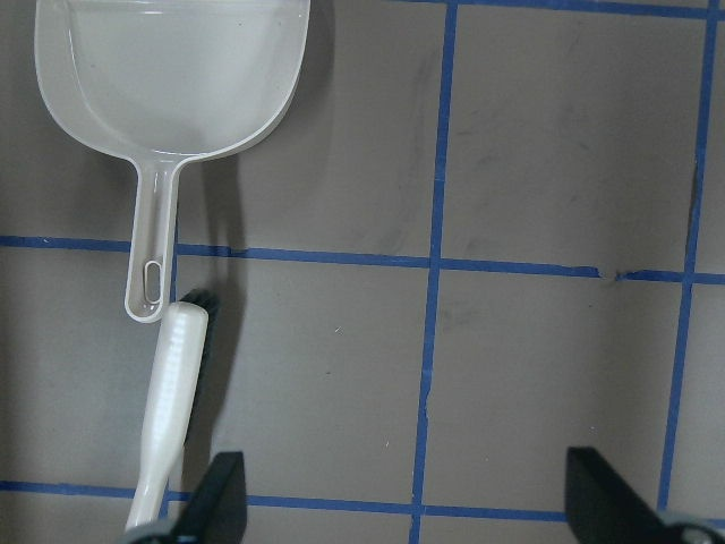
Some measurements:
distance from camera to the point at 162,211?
about 41.0 centimeters

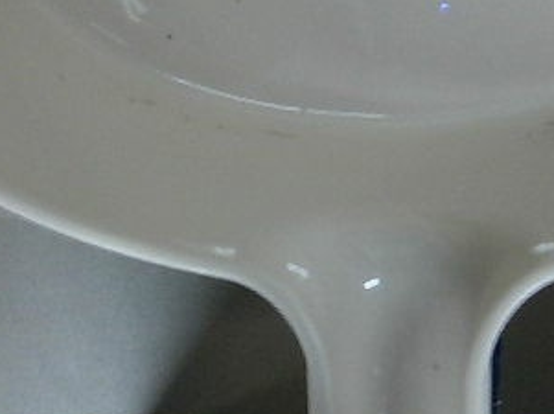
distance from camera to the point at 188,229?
about 15.0 centimeters

